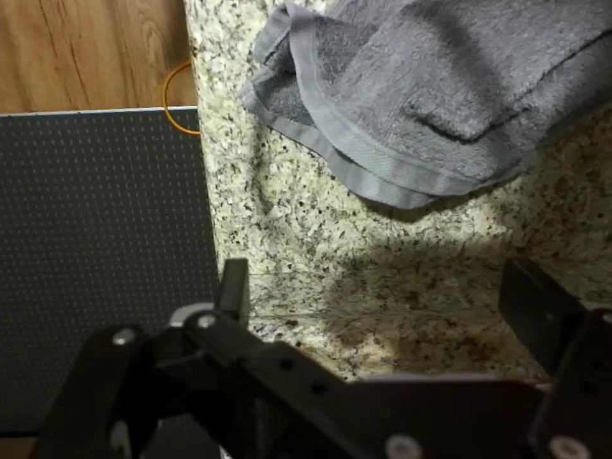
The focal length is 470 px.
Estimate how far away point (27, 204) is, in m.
1.375
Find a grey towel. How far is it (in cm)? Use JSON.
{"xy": [422, 88], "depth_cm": 27.5}
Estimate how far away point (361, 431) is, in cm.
7.2
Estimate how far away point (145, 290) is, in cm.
153.7
